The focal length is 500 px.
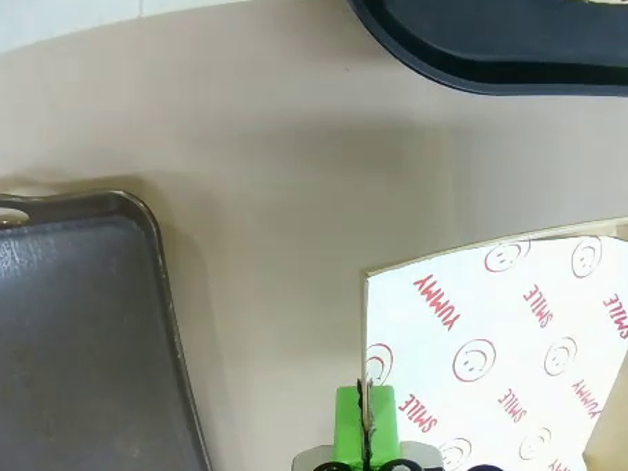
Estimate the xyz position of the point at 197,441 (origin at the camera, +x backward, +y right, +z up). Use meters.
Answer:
(-0.346, -0.091, -0.153)

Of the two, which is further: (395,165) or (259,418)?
(259,418)

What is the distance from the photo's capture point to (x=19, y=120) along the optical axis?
0.952 feet

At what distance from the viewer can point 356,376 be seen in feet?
1.099

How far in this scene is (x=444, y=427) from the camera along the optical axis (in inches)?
6.31

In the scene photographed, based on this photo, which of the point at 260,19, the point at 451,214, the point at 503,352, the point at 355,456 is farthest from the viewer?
the point at 451,214

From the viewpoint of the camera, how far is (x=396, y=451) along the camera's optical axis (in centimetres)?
10.8

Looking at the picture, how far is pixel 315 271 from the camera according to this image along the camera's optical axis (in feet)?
1.038

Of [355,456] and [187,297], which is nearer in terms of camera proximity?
[355,456]

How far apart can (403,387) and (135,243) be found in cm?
21.7

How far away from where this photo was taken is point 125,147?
29.6cm

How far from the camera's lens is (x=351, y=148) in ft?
0.977

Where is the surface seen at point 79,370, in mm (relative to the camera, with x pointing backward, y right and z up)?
(-331, -175, -96)

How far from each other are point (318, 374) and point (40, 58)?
0.940 feet

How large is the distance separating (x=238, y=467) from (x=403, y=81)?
302 mm

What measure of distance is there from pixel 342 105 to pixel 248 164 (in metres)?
0.067

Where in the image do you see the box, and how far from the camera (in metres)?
(529, 341), 0.156 metres

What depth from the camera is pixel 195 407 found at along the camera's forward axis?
0.334 metres
